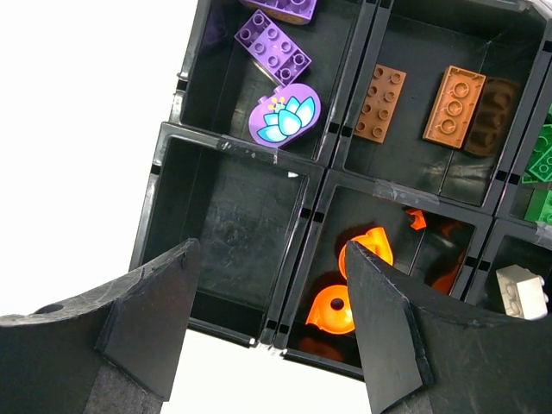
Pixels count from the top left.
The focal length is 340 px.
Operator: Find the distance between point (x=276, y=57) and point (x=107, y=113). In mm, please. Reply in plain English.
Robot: Looks like 171 millimeters.
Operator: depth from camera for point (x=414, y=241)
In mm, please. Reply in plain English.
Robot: It's about 314 millimeters away.
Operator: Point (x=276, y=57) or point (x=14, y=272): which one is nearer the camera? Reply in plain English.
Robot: I'd say point (x=276, y=57).
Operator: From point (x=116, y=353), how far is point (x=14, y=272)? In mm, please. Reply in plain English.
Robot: Estimated: 363 millimeters.
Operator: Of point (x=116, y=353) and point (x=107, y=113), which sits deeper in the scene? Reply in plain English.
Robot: Point (x=107, y=113), it's more distant.
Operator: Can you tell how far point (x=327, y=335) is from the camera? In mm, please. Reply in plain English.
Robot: The camera is 323 millimeters from point (x=327, y=335).
